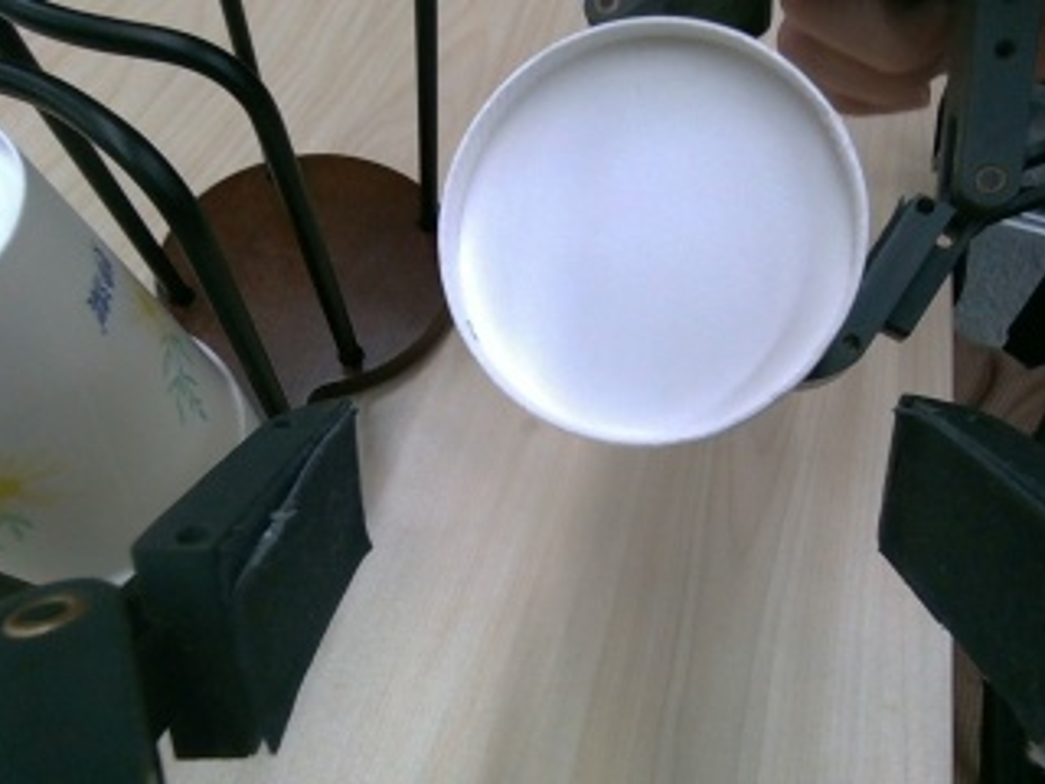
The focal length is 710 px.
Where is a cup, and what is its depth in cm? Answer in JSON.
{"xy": [654, 220], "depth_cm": 9.0}
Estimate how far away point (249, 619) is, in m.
0.065
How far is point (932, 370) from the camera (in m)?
0.276
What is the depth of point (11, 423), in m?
0.113
